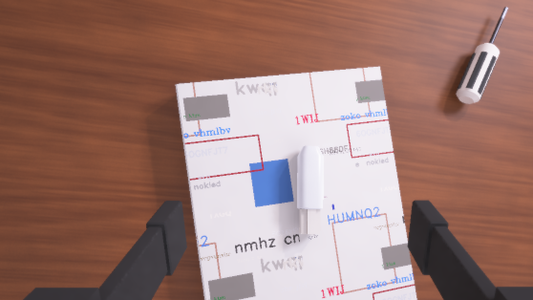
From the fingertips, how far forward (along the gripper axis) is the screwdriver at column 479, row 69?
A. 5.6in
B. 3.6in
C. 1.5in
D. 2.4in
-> A
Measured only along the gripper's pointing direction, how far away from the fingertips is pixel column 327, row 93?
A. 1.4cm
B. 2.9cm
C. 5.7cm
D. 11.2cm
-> D
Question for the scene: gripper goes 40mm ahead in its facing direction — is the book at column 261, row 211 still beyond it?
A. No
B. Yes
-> B
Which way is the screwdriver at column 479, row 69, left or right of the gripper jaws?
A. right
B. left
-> A
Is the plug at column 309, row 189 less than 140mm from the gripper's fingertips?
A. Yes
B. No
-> A
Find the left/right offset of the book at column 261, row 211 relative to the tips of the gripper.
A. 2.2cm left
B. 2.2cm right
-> A
